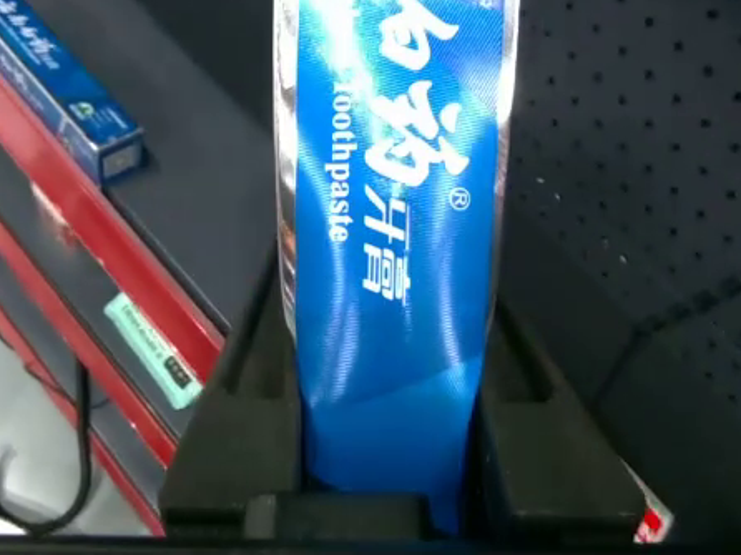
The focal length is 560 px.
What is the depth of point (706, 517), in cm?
41.4
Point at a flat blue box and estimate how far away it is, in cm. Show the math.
Pixel: (42, 65)
Edge pixels: (18, 90), (67, 49)
Span in pixels = √((67 − 18)² + (90 − 49)²) = 64 px
Real span ≈ 4.6 cm
Depth = focal length × real span / span in pixels = 560 × 4.6 / 64 = 40.2 cm
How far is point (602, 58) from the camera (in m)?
0.42
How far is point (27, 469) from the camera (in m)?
1.08
